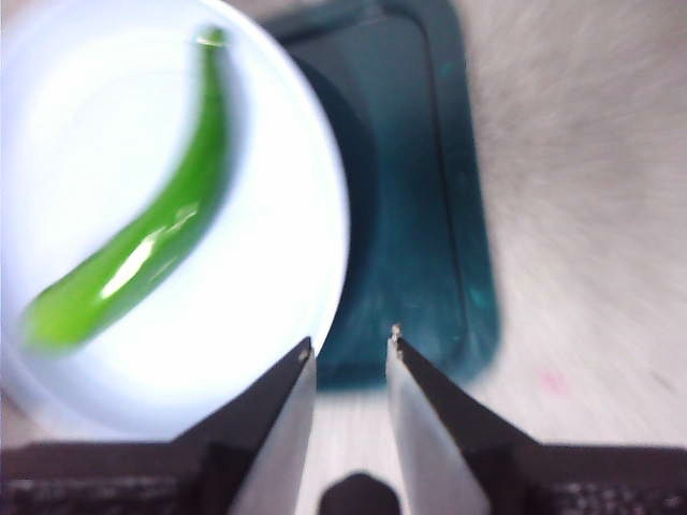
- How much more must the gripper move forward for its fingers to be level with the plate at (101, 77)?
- 129 millimeters or so.
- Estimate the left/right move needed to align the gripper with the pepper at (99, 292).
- Approximately 108 millimeters left.
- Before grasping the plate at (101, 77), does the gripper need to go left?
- yes
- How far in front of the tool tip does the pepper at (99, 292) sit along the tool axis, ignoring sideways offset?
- 82 millimeters or so.
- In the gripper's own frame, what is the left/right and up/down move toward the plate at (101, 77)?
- Go 113 millimeters left and 68 millimeters up.
